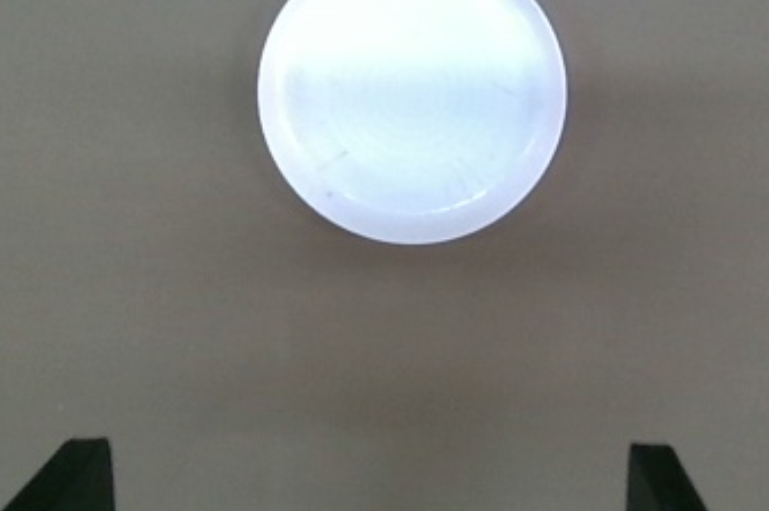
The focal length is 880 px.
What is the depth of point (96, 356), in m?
0.578
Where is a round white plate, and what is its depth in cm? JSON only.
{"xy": [415, 80], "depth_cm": 53.0}
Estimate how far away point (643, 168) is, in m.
0.550
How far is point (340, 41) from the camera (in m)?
0.522
